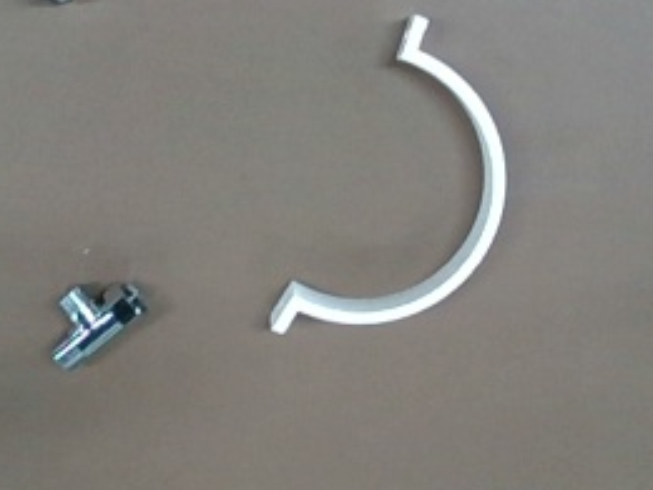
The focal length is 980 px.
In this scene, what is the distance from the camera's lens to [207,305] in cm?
57.4

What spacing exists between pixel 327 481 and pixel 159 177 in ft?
0.68

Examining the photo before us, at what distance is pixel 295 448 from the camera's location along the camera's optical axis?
1.950 ft

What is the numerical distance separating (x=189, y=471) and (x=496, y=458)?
0.603ft

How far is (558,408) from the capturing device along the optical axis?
0.60 metres

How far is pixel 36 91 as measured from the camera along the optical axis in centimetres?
54.4

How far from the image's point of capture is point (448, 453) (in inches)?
23.64

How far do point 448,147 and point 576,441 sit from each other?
0.639ft

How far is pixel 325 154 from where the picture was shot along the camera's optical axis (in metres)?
0.56

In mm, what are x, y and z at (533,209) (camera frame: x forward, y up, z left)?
(574, 21, -120)

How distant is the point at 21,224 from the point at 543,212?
304 millimetres

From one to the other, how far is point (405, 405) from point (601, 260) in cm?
14.4

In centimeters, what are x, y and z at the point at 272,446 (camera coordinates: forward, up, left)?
(59.3, -11.9, 3.3)

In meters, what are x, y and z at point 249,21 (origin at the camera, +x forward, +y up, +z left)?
(0.544, 0.127, 0.044)

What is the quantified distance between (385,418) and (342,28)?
0.759 ft

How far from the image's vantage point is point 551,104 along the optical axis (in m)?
0.56

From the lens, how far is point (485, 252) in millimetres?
577

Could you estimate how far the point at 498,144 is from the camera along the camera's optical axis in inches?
21.74
